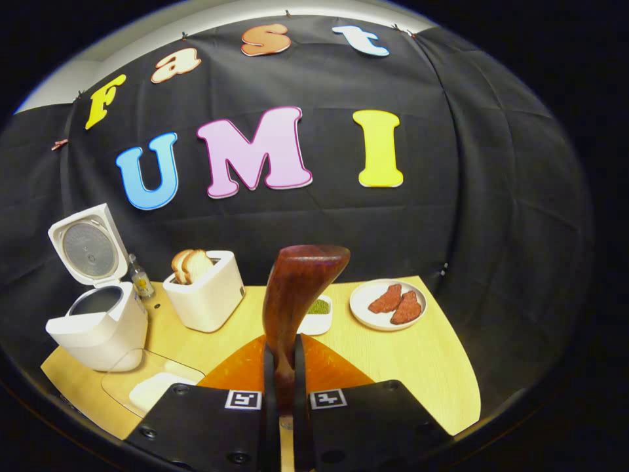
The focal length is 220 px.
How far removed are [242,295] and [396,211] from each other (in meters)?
0.588

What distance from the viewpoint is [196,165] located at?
0.605m

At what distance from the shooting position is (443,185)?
2.157ft

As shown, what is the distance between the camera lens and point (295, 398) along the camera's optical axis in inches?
2.37

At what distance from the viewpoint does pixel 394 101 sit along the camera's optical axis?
1.821ft

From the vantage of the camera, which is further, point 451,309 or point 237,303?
point 451,309

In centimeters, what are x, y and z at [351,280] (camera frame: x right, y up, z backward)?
(14.3, -18.7, -77.2)

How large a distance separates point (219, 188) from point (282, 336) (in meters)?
0.668

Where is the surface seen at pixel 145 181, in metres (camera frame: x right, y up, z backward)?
(-0.651, 0.257, -0.604)

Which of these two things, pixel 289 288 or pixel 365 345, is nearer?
pixel 289 288

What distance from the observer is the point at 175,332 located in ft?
1.388

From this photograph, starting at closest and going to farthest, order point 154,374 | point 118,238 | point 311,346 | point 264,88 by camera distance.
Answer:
point 311,346, point 154,374, point 118,238, point 264,88

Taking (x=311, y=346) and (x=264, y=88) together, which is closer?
(x=311, y=346)

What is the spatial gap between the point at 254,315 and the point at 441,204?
765mm

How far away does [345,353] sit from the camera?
36.7 cm

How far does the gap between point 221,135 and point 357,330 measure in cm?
75.1

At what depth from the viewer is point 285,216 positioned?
68.2cm

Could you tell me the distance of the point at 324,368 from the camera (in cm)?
8.5

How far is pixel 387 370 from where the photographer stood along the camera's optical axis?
11.95 inches

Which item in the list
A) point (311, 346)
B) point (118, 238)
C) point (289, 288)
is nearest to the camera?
point (289, 288)

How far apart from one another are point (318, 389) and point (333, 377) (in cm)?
1.2

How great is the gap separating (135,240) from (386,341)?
39.44 inches

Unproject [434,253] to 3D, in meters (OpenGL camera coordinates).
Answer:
(0.493, -0.074, -0.753)
